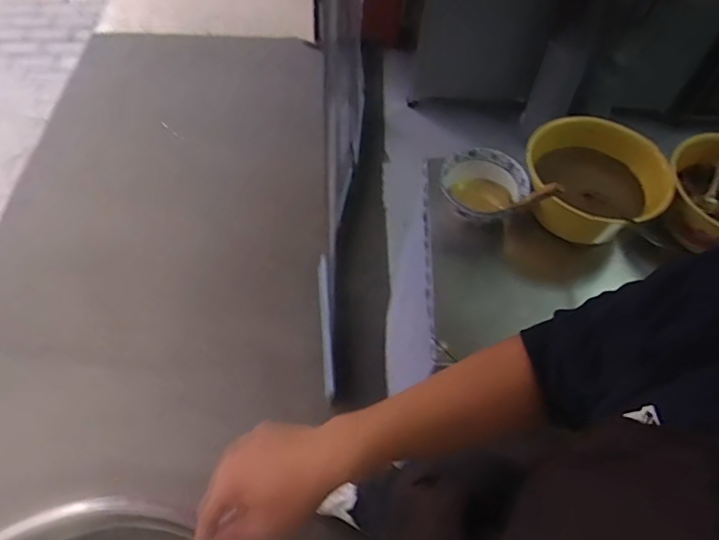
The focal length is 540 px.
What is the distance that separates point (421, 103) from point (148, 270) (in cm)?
142.6

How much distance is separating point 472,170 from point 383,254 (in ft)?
3.433

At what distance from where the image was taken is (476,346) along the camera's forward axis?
3.051ft

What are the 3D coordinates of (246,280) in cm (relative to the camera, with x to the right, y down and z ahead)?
(-37.6, 3.5, 178.3)

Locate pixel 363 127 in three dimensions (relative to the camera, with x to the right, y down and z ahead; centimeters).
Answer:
(1.8, -59.3, 223.1)

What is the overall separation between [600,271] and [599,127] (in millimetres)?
273

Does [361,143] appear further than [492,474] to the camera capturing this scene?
Yes

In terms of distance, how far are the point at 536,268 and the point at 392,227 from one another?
1156mm

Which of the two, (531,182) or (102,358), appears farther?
(102,358)

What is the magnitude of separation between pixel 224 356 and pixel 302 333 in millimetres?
259

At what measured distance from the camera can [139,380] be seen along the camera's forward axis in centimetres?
164.6

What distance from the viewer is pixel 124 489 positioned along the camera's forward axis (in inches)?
64.65

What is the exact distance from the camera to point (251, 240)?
181.2 centimetres

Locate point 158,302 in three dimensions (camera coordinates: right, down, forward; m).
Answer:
(-0.646, 0.105, 1.725)

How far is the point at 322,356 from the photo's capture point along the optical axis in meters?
1.720

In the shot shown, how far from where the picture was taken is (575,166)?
3.478 feet

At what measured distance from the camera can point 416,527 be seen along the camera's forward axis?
627 mm

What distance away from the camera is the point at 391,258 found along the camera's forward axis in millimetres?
2129

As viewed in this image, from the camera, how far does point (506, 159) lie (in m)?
1.038

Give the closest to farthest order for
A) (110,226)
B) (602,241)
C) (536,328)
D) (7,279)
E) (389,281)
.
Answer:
(536,328) → (602,241) → (7,279) → (110,226) → (389,281)

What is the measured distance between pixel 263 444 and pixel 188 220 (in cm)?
147.6

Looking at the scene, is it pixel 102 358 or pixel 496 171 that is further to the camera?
pixel 102 358

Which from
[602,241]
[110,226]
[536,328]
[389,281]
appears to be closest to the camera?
[536,328]
